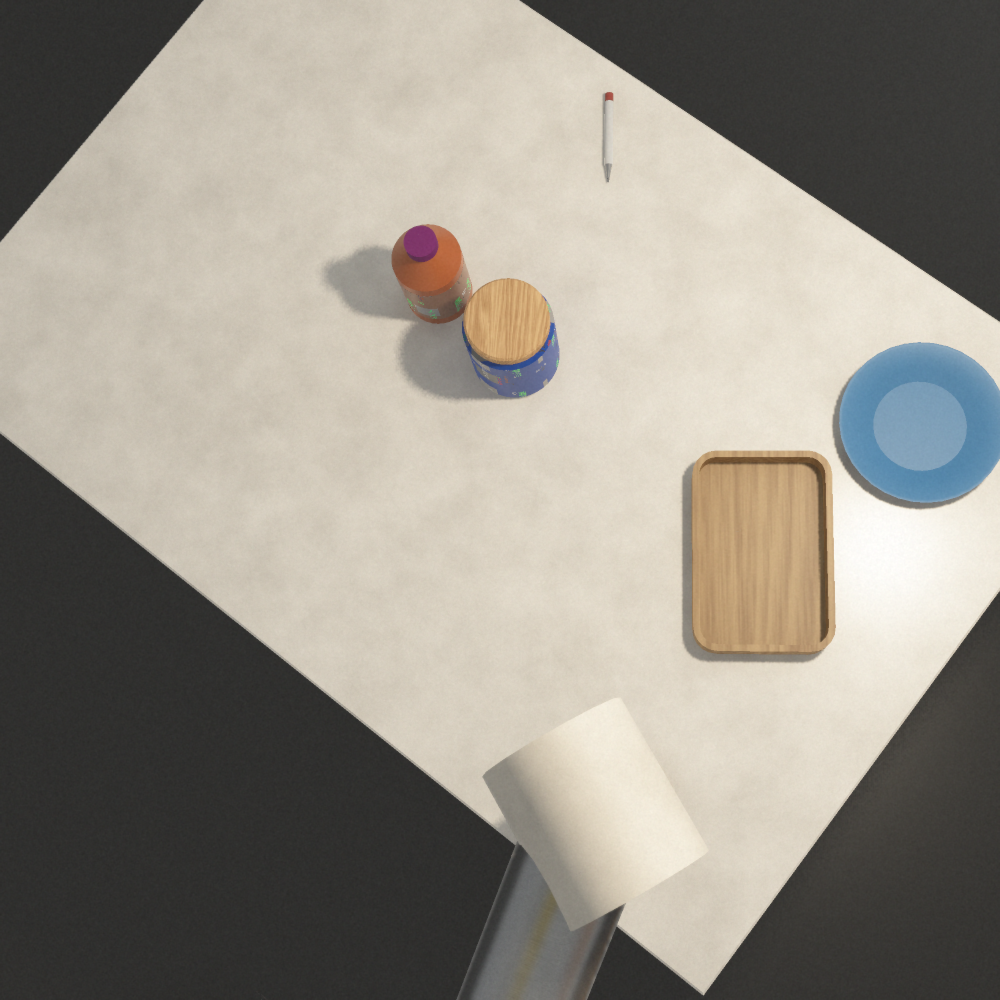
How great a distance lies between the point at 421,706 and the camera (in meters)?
1.452

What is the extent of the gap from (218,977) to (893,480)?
1.413 metres

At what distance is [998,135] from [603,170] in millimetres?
1218

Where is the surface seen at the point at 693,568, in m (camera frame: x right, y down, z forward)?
(0.178, 0.063, 1.429)

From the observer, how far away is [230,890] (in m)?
2.374

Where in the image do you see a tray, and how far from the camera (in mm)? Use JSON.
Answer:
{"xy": [763, 552], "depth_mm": 1450}

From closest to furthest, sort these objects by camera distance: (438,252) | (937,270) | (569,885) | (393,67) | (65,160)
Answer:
(569,885) → (438,252) → (393,67) → (937,270) → (65,160)

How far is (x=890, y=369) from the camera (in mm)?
1463

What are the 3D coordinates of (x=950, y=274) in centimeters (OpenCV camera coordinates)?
(71.4, -35.7, 246.5)

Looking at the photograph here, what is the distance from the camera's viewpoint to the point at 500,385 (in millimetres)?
1461

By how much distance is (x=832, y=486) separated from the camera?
143.3 centimetres

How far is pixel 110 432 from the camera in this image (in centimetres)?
153.2

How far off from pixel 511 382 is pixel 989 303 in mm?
1277

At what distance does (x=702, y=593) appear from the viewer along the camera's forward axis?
1.447 m

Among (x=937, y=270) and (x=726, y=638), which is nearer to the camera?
(x=726, y=638)

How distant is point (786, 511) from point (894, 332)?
8.02 inches

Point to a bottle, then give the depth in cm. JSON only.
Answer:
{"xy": [432, 273], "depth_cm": 141.7}

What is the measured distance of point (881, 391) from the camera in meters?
1.466

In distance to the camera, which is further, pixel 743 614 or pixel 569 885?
pixel 743 614
